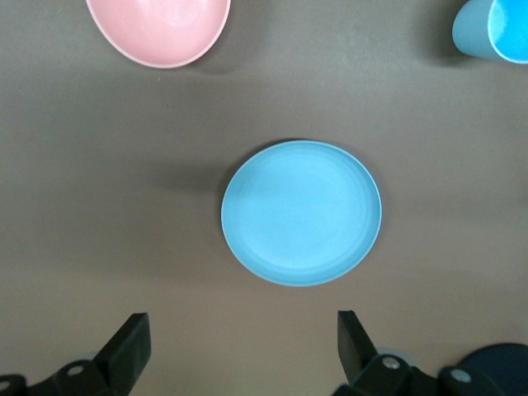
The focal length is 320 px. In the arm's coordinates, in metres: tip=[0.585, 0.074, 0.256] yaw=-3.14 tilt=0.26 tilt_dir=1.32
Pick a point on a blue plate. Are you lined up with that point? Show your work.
Blue plate: at (301, 212)
Spot straight below the gripper: (268, 174)
Error right in the picture ≈ 0.043 m
Error up in the picture ≈ -0.051 m
Picture right, in the arm's axes = (cos(yaw), sin(yaw)) = (cos(-3.14), sin(-3.14)) = (-1.000, -0.002)
Picture up, in the arm's axes = (-sin(yaw), cos(yaw)) = (0.002, -1.000)
Move = error right · picture right + error up · picture up = 0.043 · (-1.000, -0.002) + (-0.051) · (0.002, -1.000) = (-0.043, 0.051) m
Target = tip + move = (0.585, 0.074) + (-0.043, 0.051) = (0.542, 0.125) m
Distance to move = √((-0.043)² + 0.051²) = 0.067 m
Lined up (within 0.02 m)? 0.067 ≥ 0.02, so no
